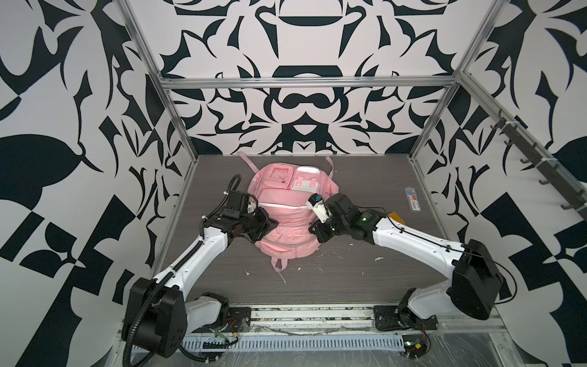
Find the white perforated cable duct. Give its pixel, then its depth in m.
(300, 342), 0.720 m
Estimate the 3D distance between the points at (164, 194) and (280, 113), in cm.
63.3
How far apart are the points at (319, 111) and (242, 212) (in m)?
0.644
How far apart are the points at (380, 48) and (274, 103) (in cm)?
47.9
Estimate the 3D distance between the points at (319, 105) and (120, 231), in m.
0.912
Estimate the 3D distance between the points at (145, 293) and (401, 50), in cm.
107.0
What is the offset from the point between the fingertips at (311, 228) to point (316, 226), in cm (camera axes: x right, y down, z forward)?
0.8, -3.1, -10.8
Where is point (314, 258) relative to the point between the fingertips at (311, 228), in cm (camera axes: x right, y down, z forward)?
1.5, 12.8, 6.5
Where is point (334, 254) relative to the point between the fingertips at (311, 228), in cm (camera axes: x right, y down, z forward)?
9.4, 11.6, 7.6
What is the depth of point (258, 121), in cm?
112.4
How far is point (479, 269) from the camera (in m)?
0.476
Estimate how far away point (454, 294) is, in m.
0.456
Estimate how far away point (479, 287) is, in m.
0.424
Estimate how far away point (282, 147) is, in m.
1.260
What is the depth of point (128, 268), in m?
0.787
